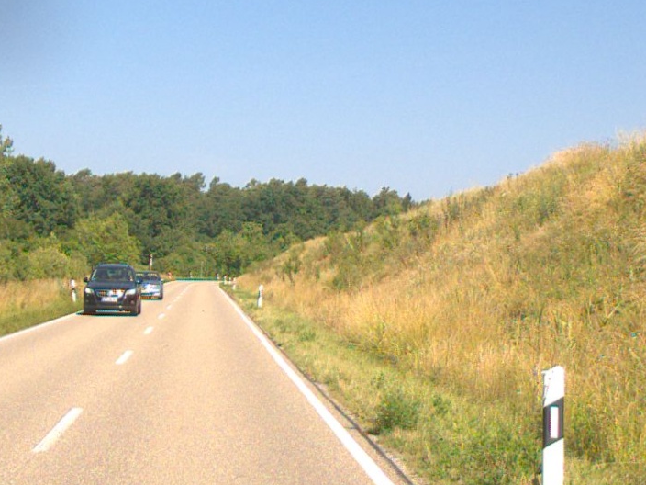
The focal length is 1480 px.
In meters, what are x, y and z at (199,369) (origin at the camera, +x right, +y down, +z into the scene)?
(-1.86, 1.83, 22.29)

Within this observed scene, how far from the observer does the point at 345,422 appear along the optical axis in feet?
48.7

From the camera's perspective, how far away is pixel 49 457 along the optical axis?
11708 millimetres

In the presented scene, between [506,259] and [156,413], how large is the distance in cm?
1754

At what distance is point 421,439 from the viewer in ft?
42.9

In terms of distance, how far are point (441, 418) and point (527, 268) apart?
1539 centimetres

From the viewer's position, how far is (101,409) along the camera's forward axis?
628 inches

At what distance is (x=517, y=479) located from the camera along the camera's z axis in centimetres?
1026

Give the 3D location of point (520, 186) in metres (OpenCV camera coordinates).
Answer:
(5.71, -1.53, 43.27)

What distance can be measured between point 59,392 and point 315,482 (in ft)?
24.7

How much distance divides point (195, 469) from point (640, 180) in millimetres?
18245

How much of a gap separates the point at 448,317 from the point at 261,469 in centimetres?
1338

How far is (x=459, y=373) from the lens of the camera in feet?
68.1

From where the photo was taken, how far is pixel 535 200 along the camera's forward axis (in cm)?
3927

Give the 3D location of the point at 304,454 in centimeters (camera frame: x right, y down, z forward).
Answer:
(-16, 169, 1239)

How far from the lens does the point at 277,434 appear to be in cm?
1383

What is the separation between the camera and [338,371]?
21.5 m
